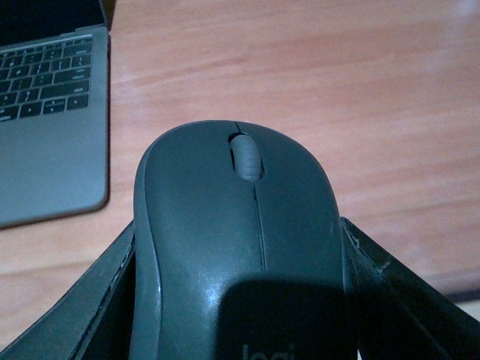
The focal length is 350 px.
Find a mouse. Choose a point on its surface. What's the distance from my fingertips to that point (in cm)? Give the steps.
Where the fingertips would meet: at (237, 233), depth ≈ 10.0 cm
Mouse: at (239, 243), depth ≈ 7.6 cm
Forward = object depth - fingertip depth = 7.6 - 10.0 = -2.4 cm
Right of the fingertips ≈ -0.1 cm
Down from the fingertips ≈ -0.3 cm
Distance = sqrt(forward^2 + right^2 + down^2) = sqrt((-2.4)^2 + (-0.1)^2 + (-0.3)^2) = 2.4 cm
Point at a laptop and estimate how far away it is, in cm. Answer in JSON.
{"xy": [24, 129], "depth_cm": 29.0}
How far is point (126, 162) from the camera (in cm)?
27.2
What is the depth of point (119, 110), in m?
0.308
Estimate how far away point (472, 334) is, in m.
0.060
